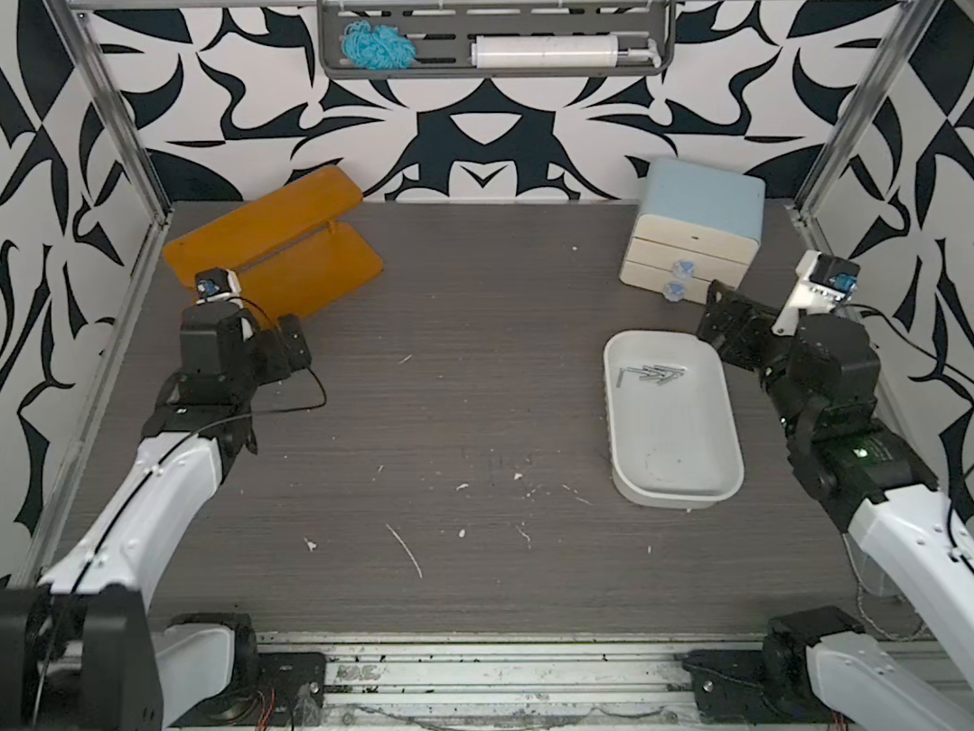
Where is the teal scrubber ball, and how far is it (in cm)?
(366, 42), 92.1 cm
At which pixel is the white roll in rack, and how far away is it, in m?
(486, 51), 0.917 m
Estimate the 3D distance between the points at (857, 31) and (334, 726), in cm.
114.4
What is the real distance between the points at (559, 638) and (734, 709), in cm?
19.3
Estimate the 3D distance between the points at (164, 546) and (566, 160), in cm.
89.8
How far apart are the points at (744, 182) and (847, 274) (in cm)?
42.0
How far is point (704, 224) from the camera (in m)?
0.986
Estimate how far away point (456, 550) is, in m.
0.855
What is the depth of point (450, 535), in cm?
86.2
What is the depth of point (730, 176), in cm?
105.5
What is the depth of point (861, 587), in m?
0.814
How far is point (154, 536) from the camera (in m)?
0.496
